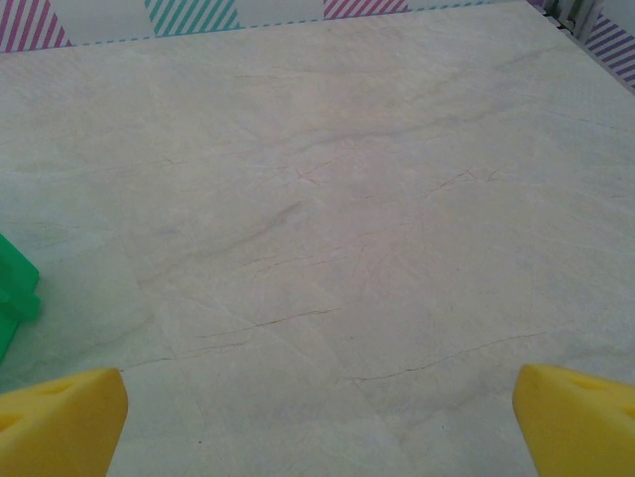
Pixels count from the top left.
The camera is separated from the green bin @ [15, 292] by 17.0 centimetres.
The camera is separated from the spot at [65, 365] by 16.8 centimetres.
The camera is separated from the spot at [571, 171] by 22.5 centimetres.
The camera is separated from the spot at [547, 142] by 24.3 centimetres.
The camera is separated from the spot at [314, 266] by 19.3 centimetres.
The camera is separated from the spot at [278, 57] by 33.4 centimetres.
